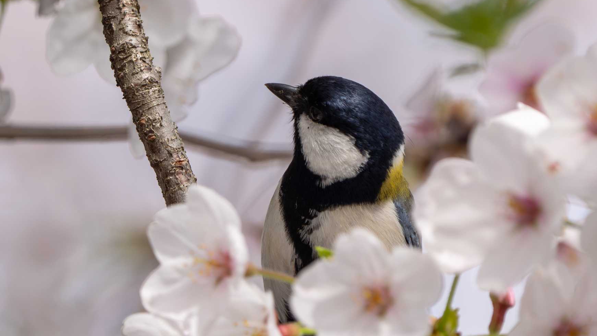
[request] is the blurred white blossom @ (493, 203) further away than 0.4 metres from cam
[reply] no
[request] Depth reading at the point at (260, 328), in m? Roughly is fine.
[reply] 0.23 metres
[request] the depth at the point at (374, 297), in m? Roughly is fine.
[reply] 0.22 metres
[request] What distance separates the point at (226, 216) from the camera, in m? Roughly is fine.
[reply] 0.22 metres
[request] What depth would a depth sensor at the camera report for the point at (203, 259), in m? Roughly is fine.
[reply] 0.23 metres
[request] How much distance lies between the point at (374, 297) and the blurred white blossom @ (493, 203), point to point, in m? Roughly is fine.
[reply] 0.03 metres
